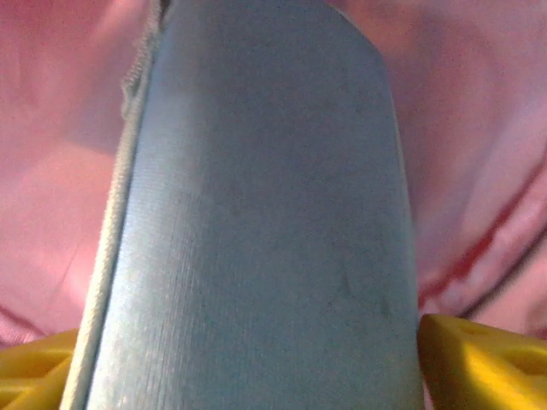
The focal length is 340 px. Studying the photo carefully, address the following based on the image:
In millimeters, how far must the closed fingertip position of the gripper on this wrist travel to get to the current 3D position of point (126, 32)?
104

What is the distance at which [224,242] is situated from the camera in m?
0.072

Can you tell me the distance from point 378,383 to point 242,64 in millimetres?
84

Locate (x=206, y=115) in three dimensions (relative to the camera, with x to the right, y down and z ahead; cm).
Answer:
(-1.6, -2.2, 7.9)

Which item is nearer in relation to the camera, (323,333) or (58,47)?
(323,333)

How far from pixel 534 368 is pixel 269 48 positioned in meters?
0.099

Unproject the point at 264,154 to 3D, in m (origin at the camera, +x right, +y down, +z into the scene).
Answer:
(-0.003, -0.013, 0.082)

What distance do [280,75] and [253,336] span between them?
0.068m

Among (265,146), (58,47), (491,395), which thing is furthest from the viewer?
(58,47)

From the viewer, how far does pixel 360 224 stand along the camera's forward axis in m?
0.090

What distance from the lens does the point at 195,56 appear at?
0.082 m

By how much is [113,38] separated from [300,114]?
66mm

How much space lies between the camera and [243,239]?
7.4 cm

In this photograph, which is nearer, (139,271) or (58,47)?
(139,271)

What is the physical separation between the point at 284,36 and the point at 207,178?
1.97 inches

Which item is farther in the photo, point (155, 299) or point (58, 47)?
point (58, 47)

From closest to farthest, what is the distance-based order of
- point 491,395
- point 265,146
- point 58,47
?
point 491,395, point 265,146, point 58,47

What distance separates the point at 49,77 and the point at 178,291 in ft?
0.289

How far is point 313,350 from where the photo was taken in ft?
0.236

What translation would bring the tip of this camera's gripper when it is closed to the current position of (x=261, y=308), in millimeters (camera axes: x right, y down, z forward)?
(-4, -14, -23)

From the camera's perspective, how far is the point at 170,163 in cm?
7.5

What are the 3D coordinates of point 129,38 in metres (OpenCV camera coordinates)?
(-0.046, -0.054, 0.106)

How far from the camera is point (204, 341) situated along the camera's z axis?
62mm

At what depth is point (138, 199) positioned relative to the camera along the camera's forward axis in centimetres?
7.1

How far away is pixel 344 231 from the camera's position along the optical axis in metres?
0.087

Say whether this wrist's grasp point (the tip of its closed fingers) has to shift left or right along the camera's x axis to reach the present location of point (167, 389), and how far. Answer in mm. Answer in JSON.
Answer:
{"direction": "left", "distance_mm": 19}
